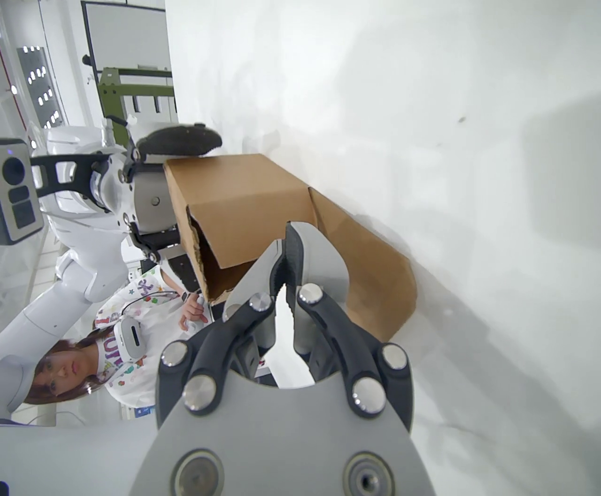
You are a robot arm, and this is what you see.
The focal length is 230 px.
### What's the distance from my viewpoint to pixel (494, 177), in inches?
Approximately 2.8 inches.

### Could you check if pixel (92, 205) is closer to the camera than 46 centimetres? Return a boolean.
True

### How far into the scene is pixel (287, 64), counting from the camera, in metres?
Roughly 0.150 metres from the viewpoint.

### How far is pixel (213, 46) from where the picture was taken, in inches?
Depth: 9.4 inches.

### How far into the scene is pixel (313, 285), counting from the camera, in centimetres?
8.9 centimetres.

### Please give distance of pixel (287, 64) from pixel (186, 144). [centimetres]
The distance is about 9.0 centimetres.

